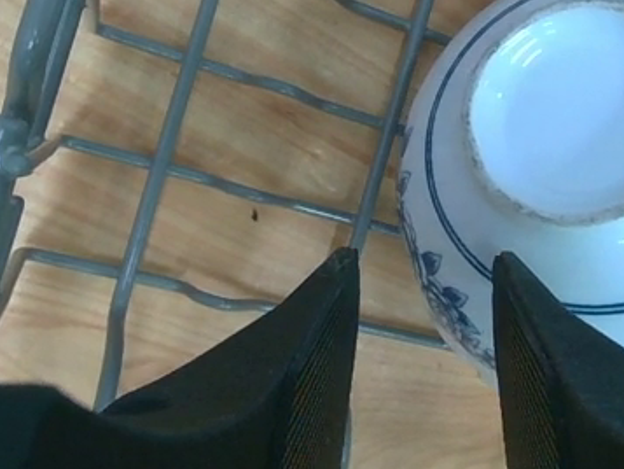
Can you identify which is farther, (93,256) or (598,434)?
(93,256)

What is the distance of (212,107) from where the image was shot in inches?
8.20

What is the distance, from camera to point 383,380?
23.3 centimetres

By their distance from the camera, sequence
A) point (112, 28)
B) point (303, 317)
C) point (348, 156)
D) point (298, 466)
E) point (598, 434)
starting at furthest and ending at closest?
point (348, 156) > point (112, 28) > point (303, 317) > point (298, 466) > point (598, 434)

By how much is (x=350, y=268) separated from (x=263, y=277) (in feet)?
0.287

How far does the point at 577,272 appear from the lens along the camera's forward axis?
0.481 ft

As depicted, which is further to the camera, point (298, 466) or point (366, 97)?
point (366, 97)

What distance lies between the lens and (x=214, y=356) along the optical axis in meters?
0.096

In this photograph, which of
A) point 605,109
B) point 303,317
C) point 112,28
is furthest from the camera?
point 112,28

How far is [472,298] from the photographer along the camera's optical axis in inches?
6.39

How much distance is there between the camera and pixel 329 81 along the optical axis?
0.215m

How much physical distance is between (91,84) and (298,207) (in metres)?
0.062

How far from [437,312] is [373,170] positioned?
5.8cm

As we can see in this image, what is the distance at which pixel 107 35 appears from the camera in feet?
0.650

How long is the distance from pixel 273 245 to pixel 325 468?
118 mm

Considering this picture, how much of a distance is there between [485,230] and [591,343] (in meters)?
0.065

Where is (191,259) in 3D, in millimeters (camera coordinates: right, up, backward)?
(-32, -6, -213)

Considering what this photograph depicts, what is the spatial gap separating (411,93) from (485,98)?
68 mm

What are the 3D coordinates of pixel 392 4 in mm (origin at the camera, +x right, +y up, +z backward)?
(23, 67, -215)

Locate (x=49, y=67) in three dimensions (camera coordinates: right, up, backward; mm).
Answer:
(-40, 26, -123)

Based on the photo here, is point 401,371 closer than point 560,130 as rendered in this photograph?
No

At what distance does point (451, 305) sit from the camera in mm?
169

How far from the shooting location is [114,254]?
20.9cm
